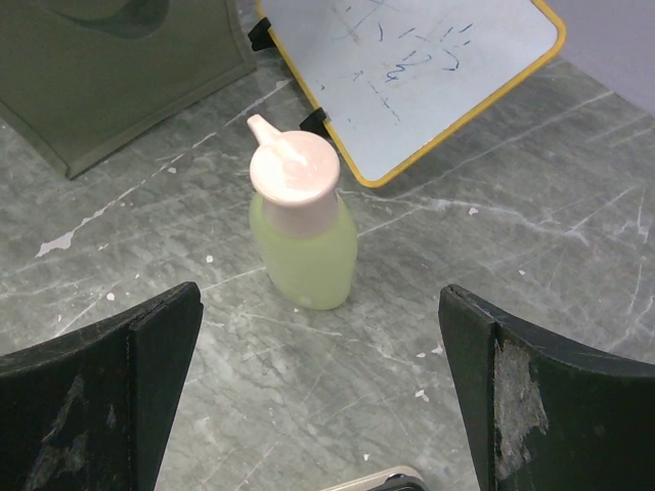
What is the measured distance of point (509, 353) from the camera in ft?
0.306

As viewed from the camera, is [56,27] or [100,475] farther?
[56,27]

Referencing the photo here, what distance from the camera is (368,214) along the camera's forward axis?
1.339ft

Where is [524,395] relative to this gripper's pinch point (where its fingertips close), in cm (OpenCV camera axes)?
(4.4, 1.6, -6.4)

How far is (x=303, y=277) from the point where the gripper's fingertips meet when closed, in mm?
138

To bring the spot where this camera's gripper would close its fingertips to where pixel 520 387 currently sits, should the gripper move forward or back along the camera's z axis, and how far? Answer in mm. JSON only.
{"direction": "back", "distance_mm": 62}

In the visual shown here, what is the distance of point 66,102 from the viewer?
37.2 cm

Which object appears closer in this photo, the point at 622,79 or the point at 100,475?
the point at 100,475

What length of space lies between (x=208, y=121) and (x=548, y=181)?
37.7 centimetres

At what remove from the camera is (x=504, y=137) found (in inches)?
17.69

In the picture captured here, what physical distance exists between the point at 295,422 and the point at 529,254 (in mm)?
271

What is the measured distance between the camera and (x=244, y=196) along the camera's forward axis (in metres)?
0.413

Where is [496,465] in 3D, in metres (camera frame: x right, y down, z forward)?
(0.040, 0.056, 0.099)

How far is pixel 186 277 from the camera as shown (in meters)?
0.378

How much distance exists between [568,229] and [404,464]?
10.91 inches

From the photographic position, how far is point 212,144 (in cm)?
43.8

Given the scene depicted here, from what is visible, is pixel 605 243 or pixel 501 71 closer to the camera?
pixel 501 71

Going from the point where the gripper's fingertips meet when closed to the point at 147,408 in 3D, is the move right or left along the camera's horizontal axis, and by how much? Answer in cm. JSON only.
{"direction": "left", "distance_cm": 4.6}

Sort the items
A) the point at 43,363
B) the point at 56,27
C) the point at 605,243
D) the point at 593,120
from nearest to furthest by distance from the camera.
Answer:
1. the point at 43,363
2. the point at 56,27
3. the point at 605,243
4. the point at 593,120

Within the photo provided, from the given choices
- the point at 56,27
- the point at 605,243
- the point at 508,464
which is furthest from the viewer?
the point at 605,243

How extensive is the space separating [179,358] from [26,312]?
33.3cm

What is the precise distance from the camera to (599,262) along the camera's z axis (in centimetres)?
39.3

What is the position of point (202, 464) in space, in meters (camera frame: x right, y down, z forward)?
(-0.106, 0.177, 0.318)

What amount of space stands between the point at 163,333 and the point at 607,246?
43.1 cm

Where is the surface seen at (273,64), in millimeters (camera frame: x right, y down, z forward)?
(-74, -215, 485)

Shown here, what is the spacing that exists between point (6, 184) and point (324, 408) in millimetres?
396

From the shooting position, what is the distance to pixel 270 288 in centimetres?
37.5
